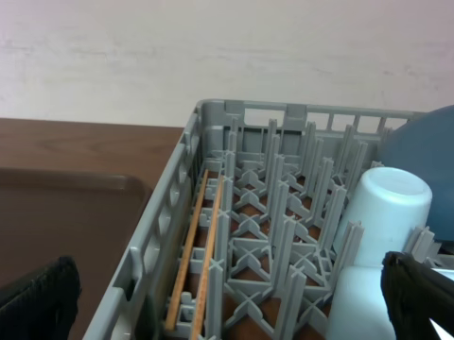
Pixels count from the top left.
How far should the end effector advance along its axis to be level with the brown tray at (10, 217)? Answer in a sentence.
Along the gripper's pointing direction, the brown tray at (10, 217) lies ahead of the fingertips by 233mm.

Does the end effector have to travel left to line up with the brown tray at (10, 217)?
Yes.

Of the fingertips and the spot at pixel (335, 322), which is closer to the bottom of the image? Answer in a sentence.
The spot at pixel (335, 322) is nearer the bottom of the image than the fingertips.

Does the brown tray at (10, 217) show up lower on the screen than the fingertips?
No.

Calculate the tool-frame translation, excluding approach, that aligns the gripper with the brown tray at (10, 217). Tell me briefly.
Shift 256mm to the left and 133mm down.

